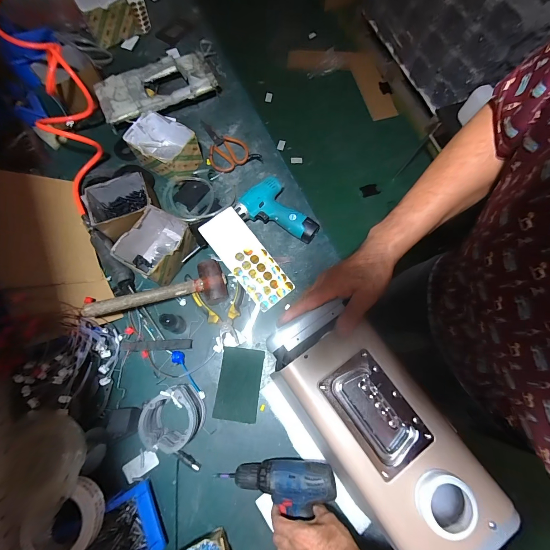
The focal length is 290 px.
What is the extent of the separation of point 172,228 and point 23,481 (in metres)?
0.530

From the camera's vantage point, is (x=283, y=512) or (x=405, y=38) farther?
(x=405, y=38)

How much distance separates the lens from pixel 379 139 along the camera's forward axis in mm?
1723

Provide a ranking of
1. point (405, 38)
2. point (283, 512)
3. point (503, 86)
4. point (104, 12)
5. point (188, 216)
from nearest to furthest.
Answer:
point (503, 86)
point (283, 512)
point (188, 216)
point (104, 12)
point (405, 38)

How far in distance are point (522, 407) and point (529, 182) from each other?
195 millimetres

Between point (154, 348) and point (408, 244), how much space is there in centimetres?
54.4

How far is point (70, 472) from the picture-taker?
0.447m

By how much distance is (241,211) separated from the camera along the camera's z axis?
68.7 centimetres

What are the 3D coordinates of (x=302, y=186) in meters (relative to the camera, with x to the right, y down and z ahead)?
(0.153, -0.493, 1.590)

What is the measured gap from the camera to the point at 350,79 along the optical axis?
1.823 m

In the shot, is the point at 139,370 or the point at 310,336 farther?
the point at 139,370

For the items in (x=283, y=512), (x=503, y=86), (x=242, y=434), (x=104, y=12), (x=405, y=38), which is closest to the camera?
(x=503, y=86)

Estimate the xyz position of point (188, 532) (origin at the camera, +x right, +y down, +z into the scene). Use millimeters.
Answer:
(-164, 488, 541)

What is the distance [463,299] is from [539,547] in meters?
1.596

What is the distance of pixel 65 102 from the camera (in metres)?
0.767

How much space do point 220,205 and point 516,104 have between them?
591 millimetres

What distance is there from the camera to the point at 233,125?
0.824 metres

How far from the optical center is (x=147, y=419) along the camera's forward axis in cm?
53.1

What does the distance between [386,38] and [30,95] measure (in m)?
1.931

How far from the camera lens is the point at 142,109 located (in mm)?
742

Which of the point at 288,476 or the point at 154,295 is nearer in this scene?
the point at 288,476

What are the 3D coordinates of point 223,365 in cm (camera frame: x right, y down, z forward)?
(-11.1, 19.5, 61.3)

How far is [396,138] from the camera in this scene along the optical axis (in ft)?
5.627
